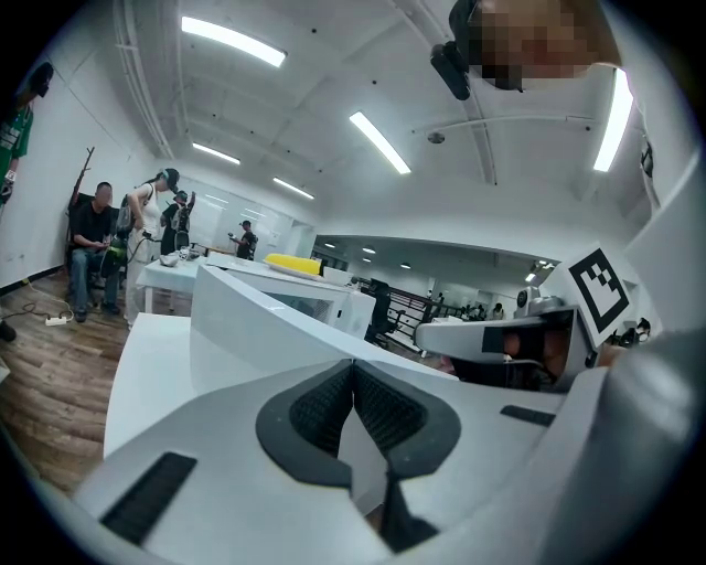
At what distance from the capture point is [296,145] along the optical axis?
3.257 meters

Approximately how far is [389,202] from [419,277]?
7.073 ft

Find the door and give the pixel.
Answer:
[265, 320]

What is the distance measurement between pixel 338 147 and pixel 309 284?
3.981m

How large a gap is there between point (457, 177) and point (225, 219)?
18.797 feet

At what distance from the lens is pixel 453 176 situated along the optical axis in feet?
8.867

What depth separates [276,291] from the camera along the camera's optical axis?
326mm

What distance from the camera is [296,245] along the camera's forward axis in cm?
525.9

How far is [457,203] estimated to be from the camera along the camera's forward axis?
2.695m

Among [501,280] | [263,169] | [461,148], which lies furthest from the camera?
[263,169]

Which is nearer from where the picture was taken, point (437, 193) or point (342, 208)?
point (437, 193)

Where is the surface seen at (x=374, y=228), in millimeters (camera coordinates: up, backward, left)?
(1270, -3948, -534)

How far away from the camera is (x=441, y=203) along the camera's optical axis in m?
2.886

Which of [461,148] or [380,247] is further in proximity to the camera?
[380,247]

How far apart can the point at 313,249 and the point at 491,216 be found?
4.937 metres

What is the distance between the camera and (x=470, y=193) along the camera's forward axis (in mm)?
2520

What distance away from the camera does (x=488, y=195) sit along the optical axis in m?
2.310

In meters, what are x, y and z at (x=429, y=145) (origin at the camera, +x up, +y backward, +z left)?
(2.340, -2.246, -1.325)
